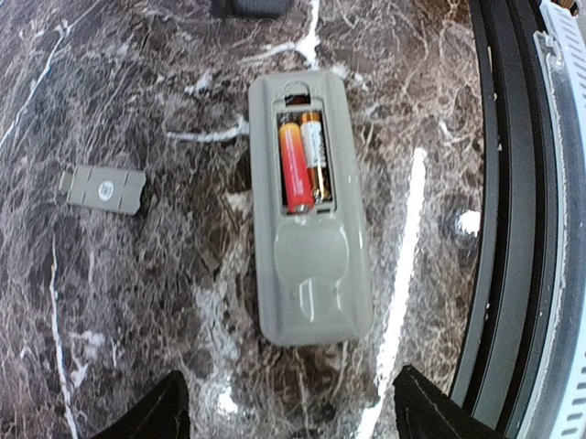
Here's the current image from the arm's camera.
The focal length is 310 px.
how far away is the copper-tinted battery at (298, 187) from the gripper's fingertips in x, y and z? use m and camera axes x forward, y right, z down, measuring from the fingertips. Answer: (0.040, 0.003, -0.068)
